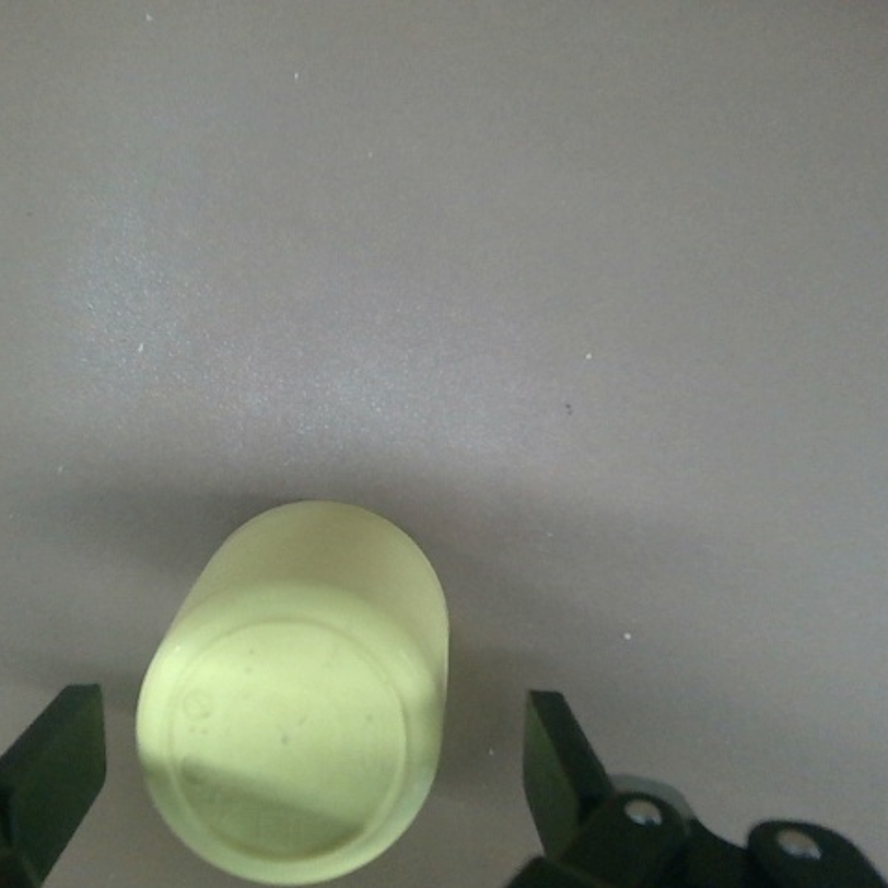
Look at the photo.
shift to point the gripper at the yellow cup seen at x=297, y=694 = 0.2 cm to the left and 2.2 cm up
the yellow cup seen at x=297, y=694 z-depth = 12.3 cm
